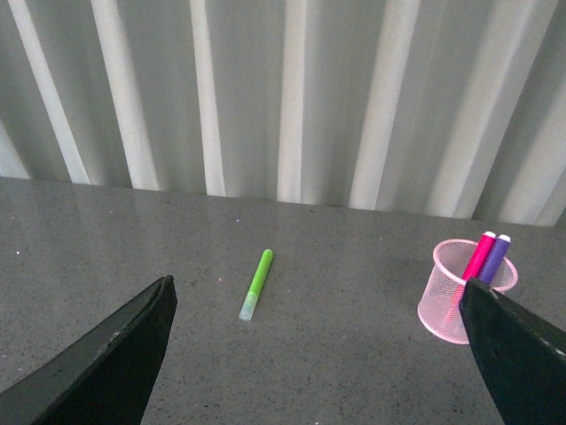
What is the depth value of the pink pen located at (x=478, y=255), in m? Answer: 0.405 m.
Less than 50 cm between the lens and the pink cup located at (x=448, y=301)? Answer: Yes.
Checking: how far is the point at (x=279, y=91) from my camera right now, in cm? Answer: 60.5 cm.
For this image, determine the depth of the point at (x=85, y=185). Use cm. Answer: 73.0 cm.
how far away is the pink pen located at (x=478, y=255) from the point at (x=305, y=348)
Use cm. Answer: 22.6 cm.
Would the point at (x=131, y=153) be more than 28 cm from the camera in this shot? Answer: Yes.
